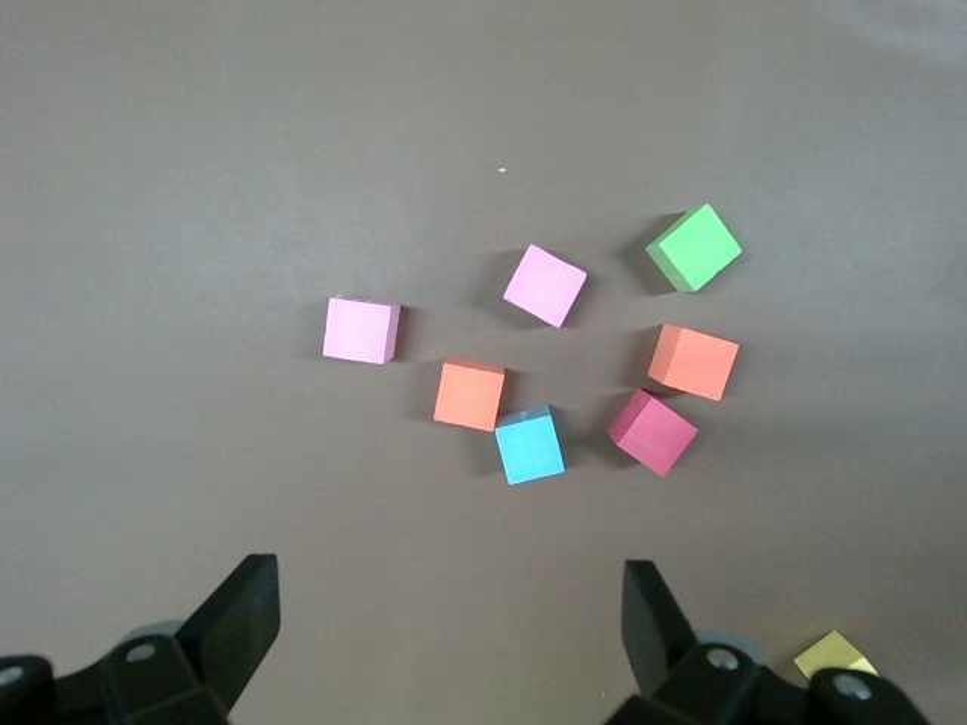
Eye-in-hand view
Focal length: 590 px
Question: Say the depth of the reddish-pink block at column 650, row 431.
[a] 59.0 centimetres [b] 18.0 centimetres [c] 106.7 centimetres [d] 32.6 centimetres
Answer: [a]

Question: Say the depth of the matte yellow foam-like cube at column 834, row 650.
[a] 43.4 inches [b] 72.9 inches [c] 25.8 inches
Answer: [c]

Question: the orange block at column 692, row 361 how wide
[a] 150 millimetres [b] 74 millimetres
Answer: [b]

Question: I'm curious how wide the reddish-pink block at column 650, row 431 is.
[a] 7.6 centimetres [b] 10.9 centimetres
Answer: [a]

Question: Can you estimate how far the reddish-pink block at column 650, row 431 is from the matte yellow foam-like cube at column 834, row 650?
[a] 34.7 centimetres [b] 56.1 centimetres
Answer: [a]

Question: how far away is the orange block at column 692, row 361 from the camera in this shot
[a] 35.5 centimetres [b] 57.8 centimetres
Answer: [b]

